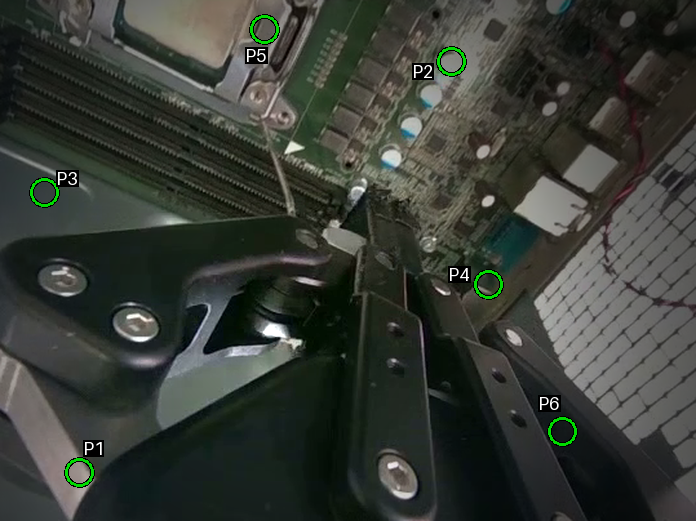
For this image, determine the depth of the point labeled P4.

The z-distance from the camera to the point labeled P4 is 22.2 centimeters.

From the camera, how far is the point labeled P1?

The camera sees the point labeled P1 at a depth of 6.2 centimeters.

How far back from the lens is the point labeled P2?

From the viewpoint of this photo, the point labeled P2 is 18.1 centimeters away.

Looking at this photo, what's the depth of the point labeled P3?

Measured from the camera, the point labeled P3 is 20.1 centimeters away.

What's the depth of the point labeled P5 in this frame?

From the viewpoint of this photo, the point labeled P5 is 17.9 centimeters away.

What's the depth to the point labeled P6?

In this image, the depth of the point labeled P6 is roughly 9.8 centimeters.

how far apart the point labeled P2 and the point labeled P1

The straight-line distance between the point labeled P2 and the point labeled P1 is 16.9 centimeters.

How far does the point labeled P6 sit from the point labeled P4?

The 3D distance between the point labeled P4 and the point labeled P6 comes to 12.7 centimeters.

